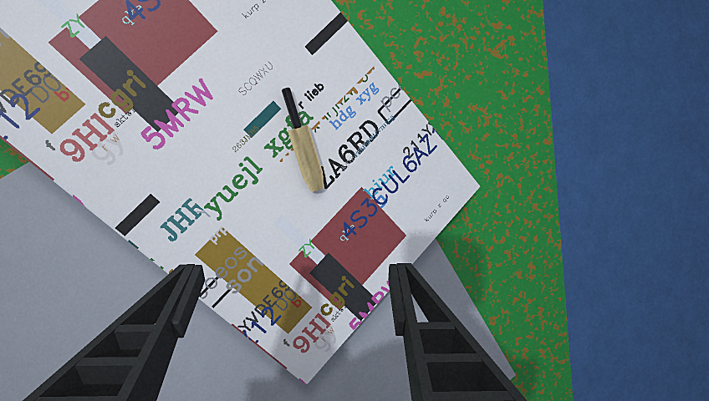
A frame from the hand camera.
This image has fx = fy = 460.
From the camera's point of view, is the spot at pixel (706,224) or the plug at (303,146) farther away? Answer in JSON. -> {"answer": "spot at pixel (706,224)"}
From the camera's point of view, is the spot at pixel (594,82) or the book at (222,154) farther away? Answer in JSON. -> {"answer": "spot at pixel (594,82)"}
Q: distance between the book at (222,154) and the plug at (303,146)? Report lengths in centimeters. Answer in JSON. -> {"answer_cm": 3.5}
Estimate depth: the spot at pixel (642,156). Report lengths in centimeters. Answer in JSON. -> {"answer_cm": 149.7}
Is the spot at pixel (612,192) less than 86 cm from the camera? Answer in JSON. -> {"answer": false}
